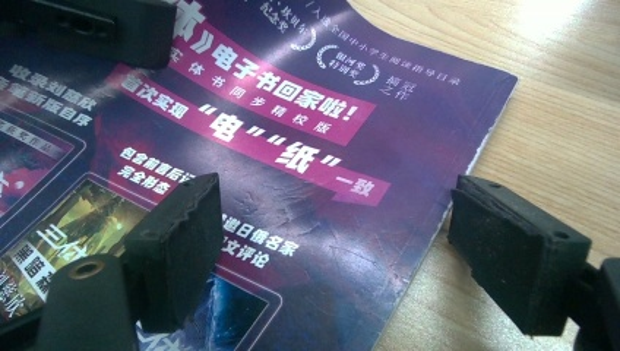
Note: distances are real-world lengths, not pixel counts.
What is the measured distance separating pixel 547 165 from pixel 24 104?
20.5 centimetres

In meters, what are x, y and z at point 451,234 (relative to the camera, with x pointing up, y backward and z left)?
(-0.019, -0.100, -0.045)

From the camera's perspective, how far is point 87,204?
0.365 ft

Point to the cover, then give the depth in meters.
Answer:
(293,146), 0.117 meters

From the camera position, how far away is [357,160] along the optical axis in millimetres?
112

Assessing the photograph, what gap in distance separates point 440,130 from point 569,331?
68 millimetres

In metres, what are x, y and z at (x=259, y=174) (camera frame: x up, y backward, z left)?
(0.000, -0.112, 0.018)

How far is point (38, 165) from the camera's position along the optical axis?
0.398 ft

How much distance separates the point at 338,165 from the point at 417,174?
0.03 meters

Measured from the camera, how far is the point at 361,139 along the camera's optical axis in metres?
0.12

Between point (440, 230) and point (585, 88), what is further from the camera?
point (585, 88)

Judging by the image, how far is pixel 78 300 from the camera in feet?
0.16

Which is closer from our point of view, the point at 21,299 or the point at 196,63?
the point at 21,299

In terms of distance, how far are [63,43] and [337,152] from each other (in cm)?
9.9

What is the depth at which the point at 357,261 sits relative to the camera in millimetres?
93

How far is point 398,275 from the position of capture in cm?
9.0

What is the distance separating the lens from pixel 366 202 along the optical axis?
10.3 centimetres
